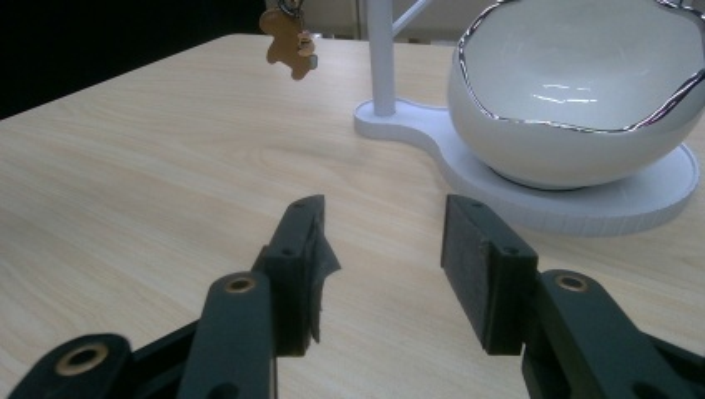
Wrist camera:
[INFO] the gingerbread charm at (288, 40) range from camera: 25.5 centimeters
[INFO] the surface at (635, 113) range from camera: 21.3 centimeters
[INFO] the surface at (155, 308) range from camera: 19.7 centimeters
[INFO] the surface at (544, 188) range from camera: 21.9 centimeters
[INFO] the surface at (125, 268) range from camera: 22.2 centimeters
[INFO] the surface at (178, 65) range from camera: 53.3 centimeters
